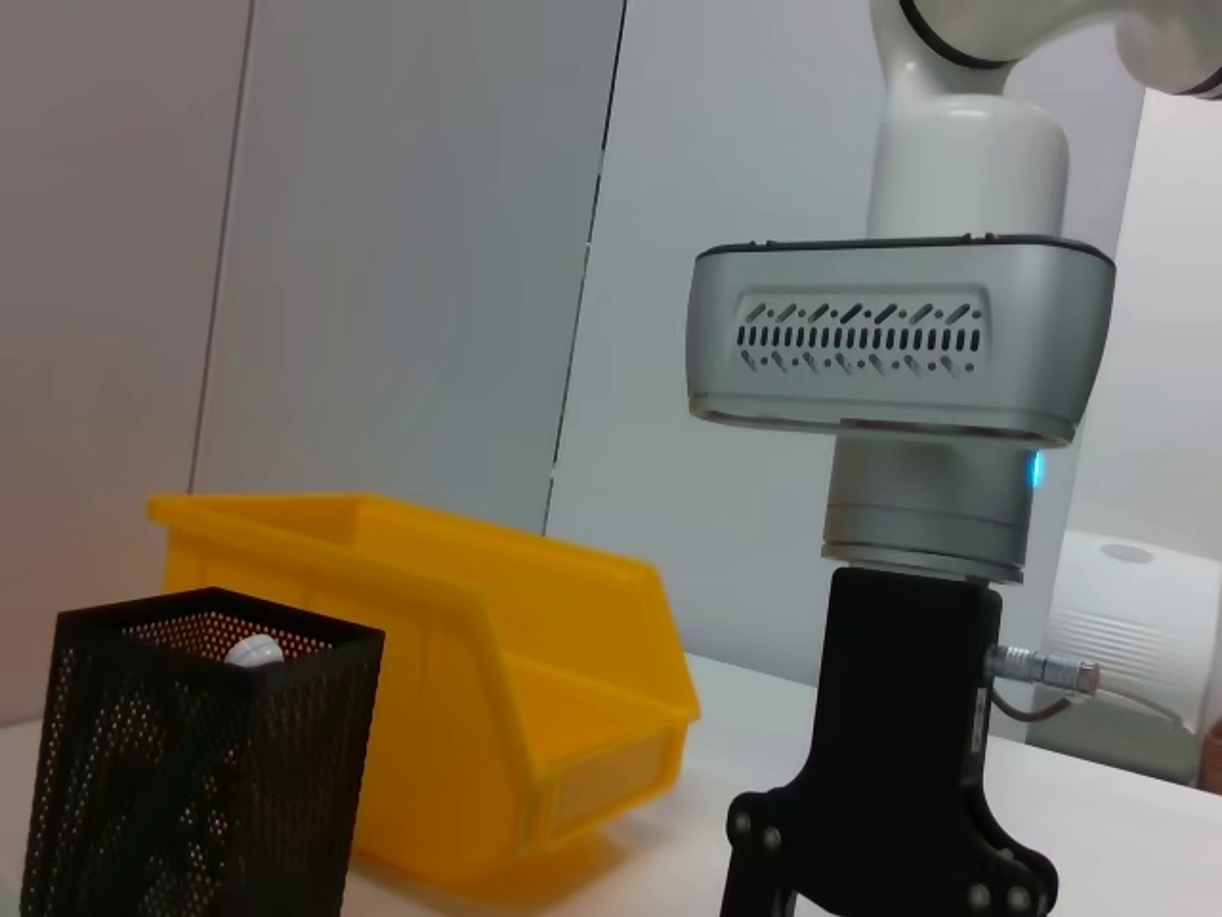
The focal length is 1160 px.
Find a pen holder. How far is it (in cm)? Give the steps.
Location: (191, 765)
Edge pixels: (41, 742), (360, 783)
Apparent span = √((360 − 41)² + (783 − 742)²) = 322 px
Actual span ≈ 9.7 cm
Distance = focal length × actual span ÷ apparent span = 1160 × 9.7 ÷ 322 = 34.9 cm
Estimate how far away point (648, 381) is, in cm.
96.0
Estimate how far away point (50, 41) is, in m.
0.514
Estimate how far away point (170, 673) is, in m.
0.332
